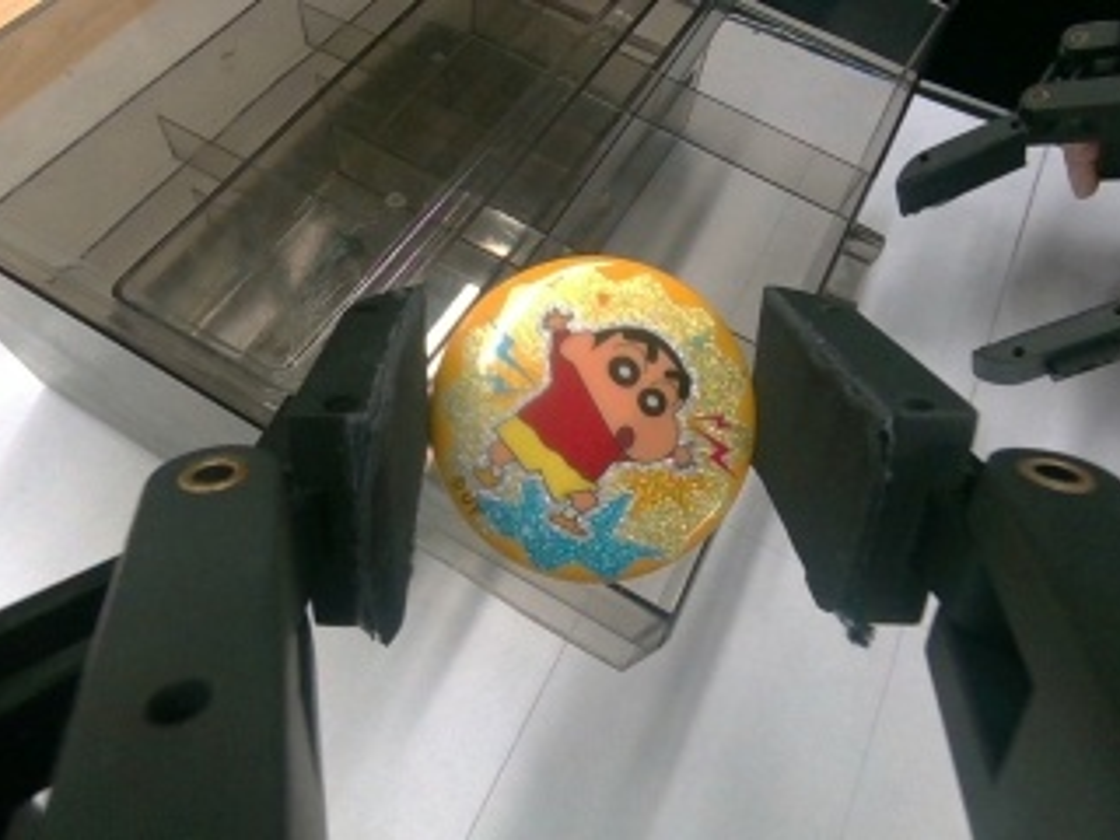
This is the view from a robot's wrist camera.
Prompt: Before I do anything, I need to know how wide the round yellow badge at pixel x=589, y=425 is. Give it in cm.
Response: 4.1 centimetres

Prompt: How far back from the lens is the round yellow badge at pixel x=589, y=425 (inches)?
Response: 3.6 inches

